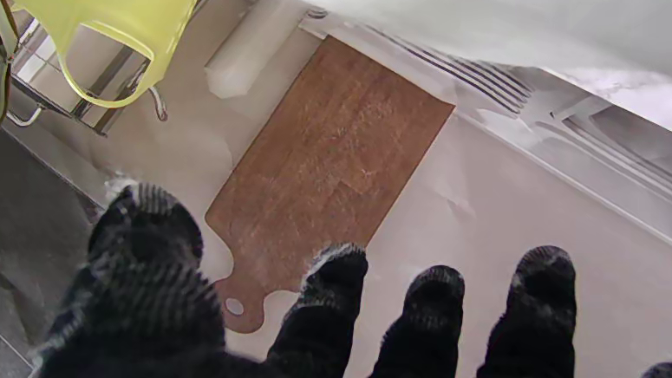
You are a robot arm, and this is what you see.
more distant of the surface at (579, 188) / the surface at (23, 122): The surface at (23, 122).
the surface at (285, 74) camera depth: 511 mm.
distance between the surface at (579, 188) and the surface at (23, 122): 614 mm.
the surface at (616, 90) depth: 356 mm.
the surface at (619, 227) ↔ the surface at (257, 86) distance: 393 mm.
